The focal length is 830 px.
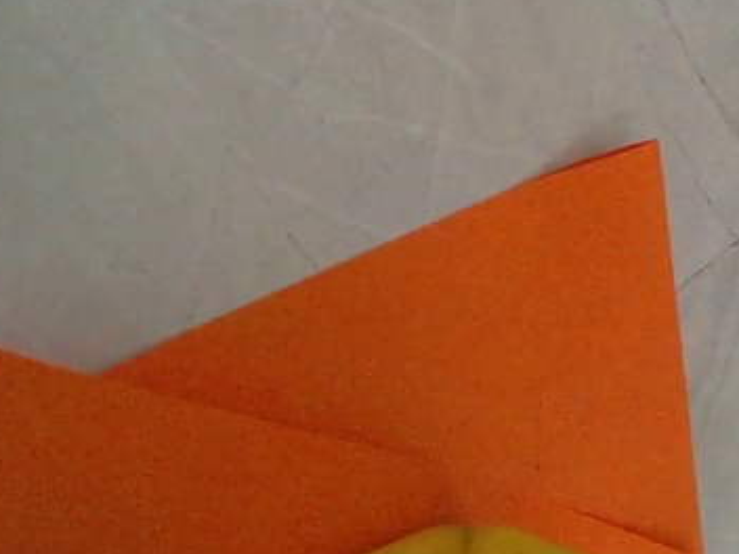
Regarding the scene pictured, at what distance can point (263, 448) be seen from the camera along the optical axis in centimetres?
7.5

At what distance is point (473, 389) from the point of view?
87mm

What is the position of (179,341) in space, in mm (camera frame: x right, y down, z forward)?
(-16, 5, 71)

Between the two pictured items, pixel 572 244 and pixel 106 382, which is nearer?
pixel 106 382

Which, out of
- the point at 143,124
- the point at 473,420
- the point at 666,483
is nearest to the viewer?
the point at 143,124

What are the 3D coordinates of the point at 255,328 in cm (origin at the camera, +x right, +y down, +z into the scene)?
(-1.0, 0.4, 7.4)

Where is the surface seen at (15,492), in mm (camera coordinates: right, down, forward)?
(-26, 16, 65)

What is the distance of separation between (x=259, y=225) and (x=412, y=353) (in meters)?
0.02

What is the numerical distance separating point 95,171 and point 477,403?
0.04 m

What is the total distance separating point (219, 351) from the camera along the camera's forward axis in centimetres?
7.2

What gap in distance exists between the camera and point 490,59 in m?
0.08

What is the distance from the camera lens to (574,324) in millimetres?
94

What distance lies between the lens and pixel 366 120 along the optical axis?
7.7 centimetres

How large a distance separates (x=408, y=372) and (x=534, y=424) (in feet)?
0.07

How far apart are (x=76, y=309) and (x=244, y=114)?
21 millimetres

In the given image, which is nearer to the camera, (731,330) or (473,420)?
(473,420)

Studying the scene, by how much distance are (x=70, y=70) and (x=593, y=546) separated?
0.268 ft

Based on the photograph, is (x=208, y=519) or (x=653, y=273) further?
(x=653, y=273)

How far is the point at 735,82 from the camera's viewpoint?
106mm

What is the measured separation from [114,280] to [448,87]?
0.119 ft

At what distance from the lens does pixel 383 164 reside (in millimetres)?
79

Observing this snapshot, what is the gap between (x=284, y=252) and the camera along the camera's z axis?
0.247 feet

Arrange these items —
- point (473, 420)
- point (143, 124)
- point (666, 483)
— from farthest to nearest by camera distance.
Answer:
point (666, 483) > point (473, 420) > point (143, 124)
